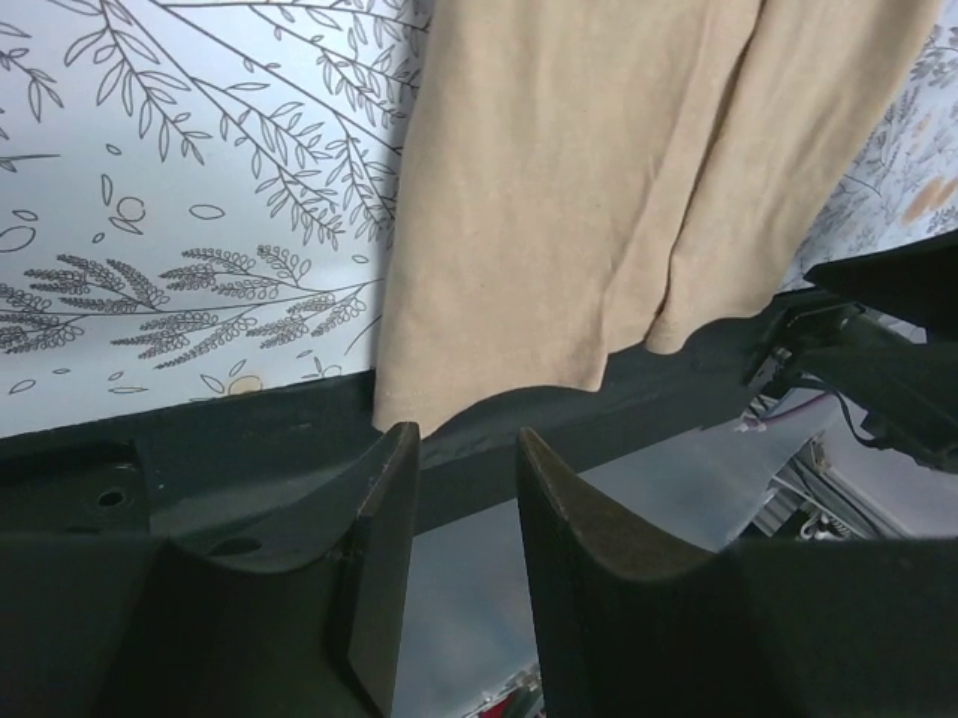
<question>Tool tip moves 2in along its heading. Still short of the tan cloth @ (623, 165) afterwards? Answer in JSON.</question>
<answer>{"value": true}</answer>
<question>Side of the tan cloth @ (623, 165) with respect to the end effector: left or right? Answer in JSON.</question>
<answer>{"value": "right"}</answer>
